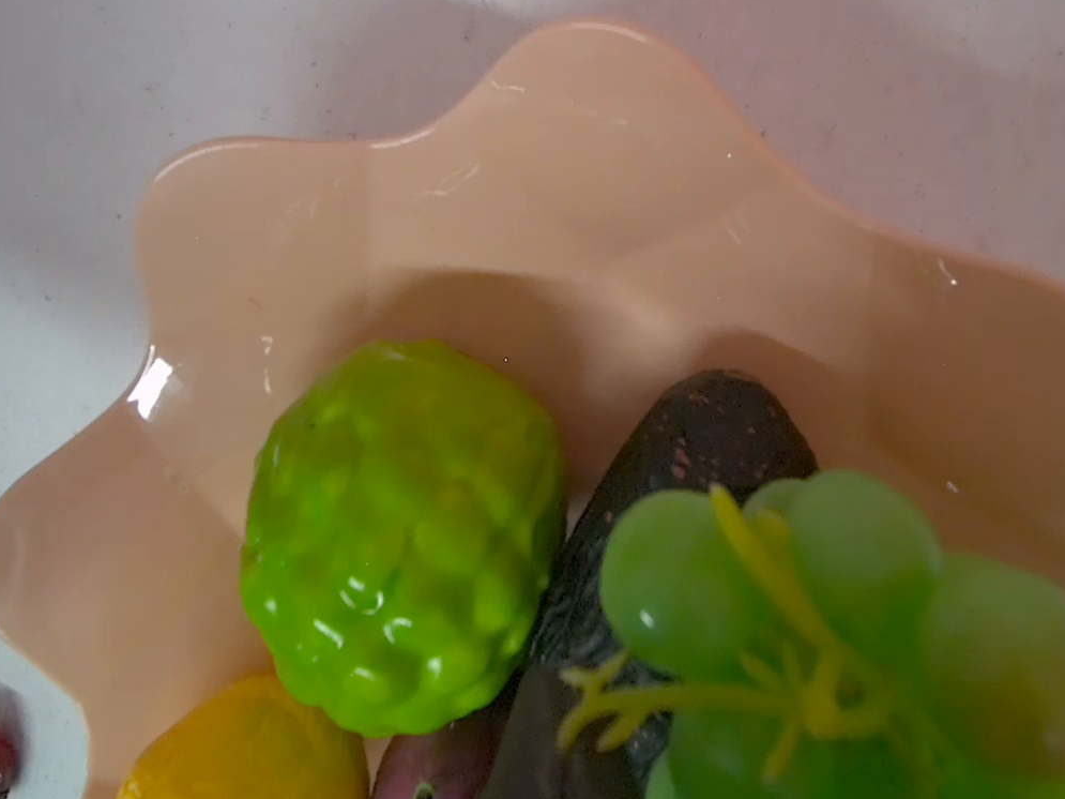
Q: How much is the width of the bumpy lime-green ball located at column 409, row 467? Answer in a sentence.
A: I'd estimate 0.061 m.
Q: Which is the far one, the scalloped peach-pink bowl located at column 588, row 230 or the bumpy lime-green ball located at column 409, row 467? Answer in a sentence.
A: The scalloped peach-pink bowl is the more distant one.
